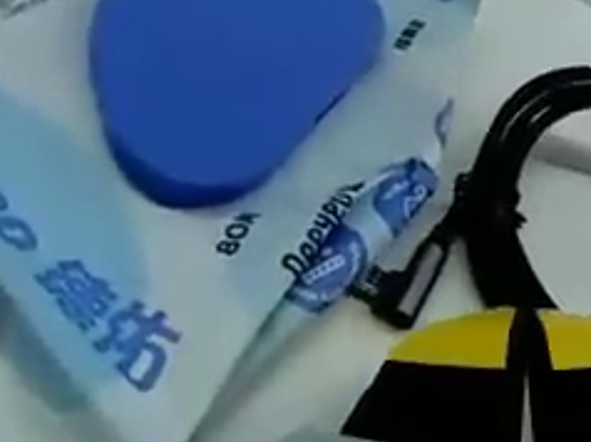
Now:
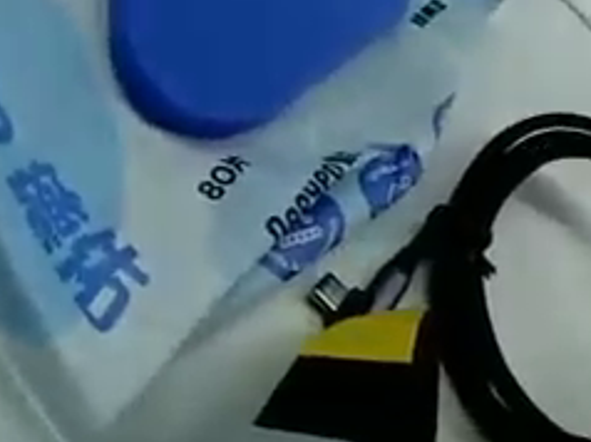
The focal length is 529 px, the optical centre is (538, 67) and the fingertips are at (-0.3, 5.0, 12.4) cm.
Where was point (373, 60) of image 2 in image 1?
[363, 92]
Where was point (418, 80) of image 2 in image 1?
[413, 97]
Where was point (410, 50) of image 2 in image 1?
[399, 73]
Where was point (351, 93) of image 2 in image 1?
[347, 127]
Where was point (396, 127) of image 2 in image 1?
[399, 146]
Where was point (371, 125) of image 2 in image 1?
[373, 150]
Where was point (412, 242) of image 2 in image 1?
[445, 217]
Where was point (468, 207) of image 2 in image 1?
[488, 181]
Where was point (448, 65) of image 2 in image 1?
[440, 75]
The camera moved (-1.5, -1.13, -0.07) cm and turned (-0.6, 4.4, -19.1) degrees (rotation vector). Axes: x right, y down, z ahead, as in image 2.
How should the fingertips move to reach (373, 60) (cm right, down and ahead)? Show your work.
Same point in image 1: (363, 92)
Lens distortion: small
With the camera's turn undone = (363, 92) rotated by (0.6, -4.4, 19.1) degrees = (320, 20)
Parallax in x = 320 - 373 = -53 px
Pixels from centre = 320 - 538 = -218 px
Depth = (focal length × move right - pixels from centre × move ahead) / parallax = (529 × (-1.5) - (-218) × (-0.07)) / (-53) = (-793.5 - 15.26) / (-53) = -808.76 / (-53) = 15.3 cm
Right of the camera = (x - centre x) × depth / focal length = (373 - 538) × 15.3 / 529 = -4.8 cm
Down from the camera = (y - centre y) × depth / focal length = (60 - 67) × 15.3 / 529 = -0.2 cm
Offset = (right, down, depth) - fingertips = (-4.8, -0.2, 15.3) - (-0.3, 5.0, 12.4) = (-4.5, -5.2, 2.9) cm
If I closed now, would that point be between the fingertips? no
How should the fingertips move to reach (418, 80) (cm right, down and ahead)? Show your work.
Same point in image 1: (413, 97)
Lens distortion: small
With the camera's turn undone = (413, 97) rotated by (0.6, -4.4, 19.1) degrees = (368, 42)
Parallax in x = 368 - 418 = -50 px
Pixels from centre = 368 - 538 = -170 px
Depth = (focal length × move right - pixels from centre × move ahead) / parallax = (529 × (-1.5) - (-170) × (-0.07)) / (-50) = (-793.5 - 11.9) / (-50) = -805.4 / (-50) = 16.1 cm
Right of the camera = (x - centre x) × depth / focal length = (418 - 538) × 16.1 / 529 = -3.7 cm
Down from the camera = (y - centre y) × depth / focal length = (80 - 67) × 16.1 / 529 = 0.4 cm
Offset = (right, down, depth) - fingertips = (-3.7, 0.4, 16.1) - (-0.3, 5.0, 12.4) = (-3.4, -4.6, 3.7) cm
If I closed now, would that point be between the fingertips? no
